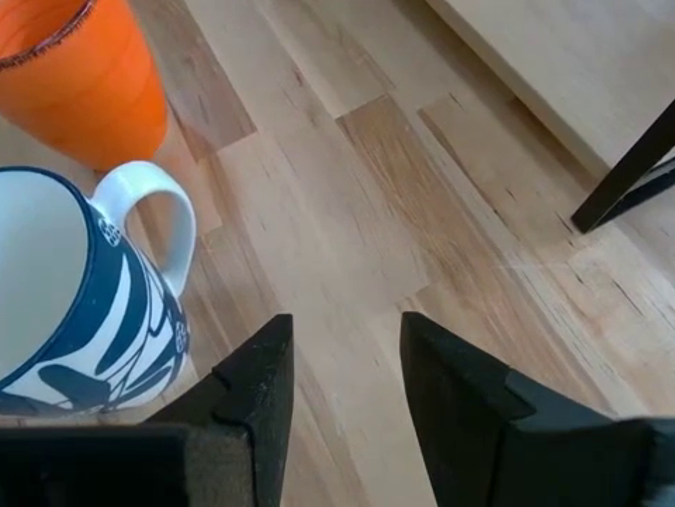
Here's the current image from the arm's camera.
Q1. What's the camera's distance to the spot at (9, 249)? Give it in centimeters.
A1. 17.1 cm.

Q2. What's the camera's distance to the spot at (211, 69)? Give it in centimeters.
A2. 30.8 cm.

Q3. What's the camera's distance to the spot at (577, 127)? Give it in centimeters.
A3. 20.9 cm.

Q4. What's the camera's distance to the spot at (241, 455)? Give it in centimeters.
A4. 5.2 cm.

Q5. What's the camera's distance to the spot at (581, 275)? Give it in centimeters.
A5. 22.9 cm.

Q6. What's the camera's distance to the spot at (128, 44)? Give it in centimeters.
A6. 22.0 cm.

